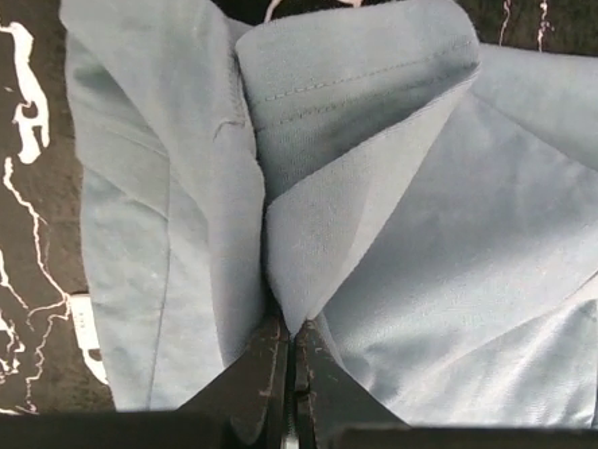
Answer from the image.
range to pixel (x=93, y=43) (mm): 182
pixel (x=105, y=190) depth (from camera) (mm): 215
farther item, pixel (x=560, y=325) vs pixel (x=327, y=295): pixel (x=560, y=325)
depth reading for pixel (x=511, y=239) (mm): 208
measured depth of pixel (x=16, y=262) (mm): 228
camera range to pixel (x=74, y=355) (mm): 242
